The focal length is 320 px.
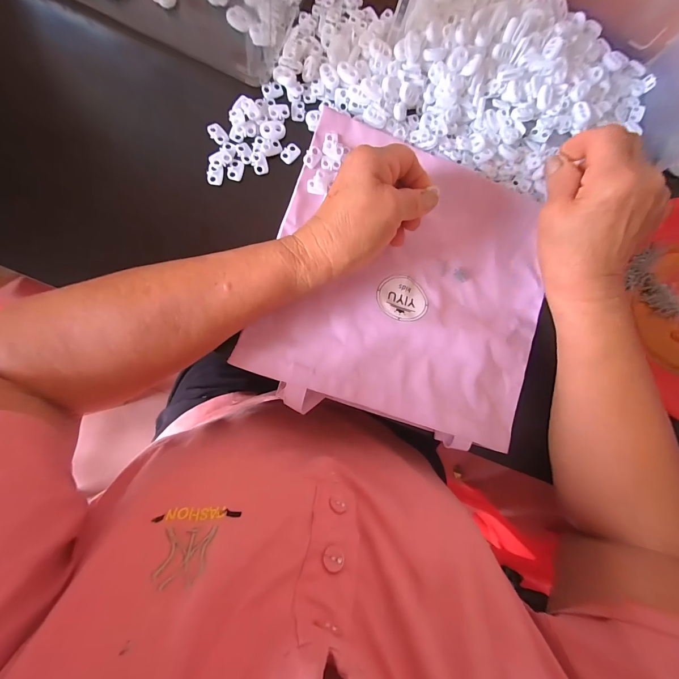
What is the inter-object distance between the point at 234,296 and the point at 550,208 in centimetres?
24.6

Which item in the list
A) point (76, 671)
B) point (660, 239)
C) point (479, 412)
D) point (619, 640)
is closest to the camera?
point (76, 671)

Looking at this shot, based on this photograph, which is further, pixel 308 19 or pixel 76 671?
pixel 308 19

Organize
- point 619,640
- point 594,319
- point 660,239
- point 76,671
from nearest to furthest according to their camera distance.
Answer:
point 76,671 < point 619,640 < point 594,319 < point 660,239

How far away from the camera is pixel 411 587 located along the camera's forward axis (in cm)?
18.2

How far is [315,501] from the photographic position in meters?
0.218

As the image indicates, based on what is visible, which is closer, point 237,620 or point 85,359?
point 237,620

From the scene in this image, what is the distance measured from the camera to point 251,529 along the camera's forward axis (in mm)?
178

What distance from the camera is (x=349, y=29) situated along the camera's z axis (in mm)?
306

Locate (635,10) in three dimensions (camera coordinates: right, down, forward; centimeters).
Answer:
(31.4, -34.9, 34.1)

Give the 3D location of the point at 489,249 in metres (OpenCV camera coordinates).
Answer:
(0.150, -0.089, 0.320)

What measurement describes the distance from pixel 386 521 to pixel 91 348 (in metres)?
0.222

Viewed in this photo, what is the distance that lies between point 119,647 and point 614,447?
328 mm

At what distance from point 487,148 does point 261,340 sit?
285 mm

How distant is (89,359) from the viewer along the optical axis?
203 millimetres

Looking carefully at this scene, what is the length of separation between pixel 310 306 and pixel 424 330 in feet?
0.337

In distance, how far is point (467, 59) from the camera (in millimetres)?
299

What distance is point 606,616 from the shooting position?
205 millimetres

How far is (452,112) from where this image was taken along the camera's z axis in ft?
1.014

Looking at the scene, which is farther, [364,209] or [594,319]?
[594,319]

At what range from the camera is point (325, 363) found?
26.7cm

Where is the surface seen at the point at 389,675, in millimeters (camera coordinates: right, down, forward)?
(23, 157, 150)

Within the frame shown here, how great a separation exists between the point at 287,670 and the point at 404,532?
0.347 ft
